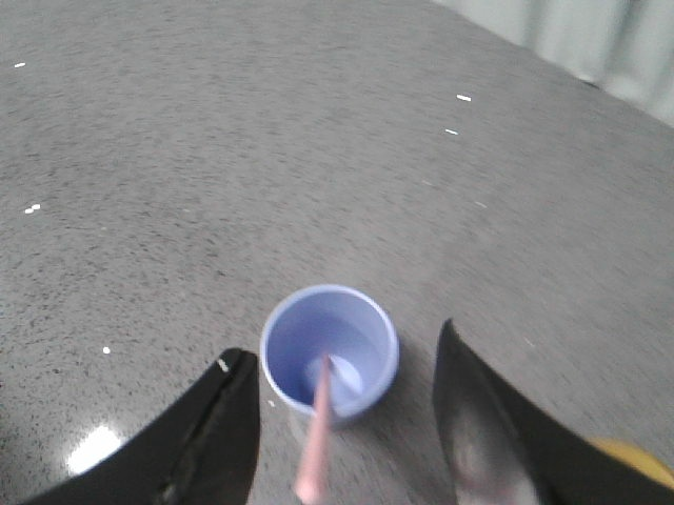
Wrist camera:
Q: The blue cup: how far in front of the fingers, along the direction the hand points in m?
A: 0.215 m
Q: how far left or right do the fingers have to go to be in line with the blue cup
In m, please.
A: Left: 0.006 m
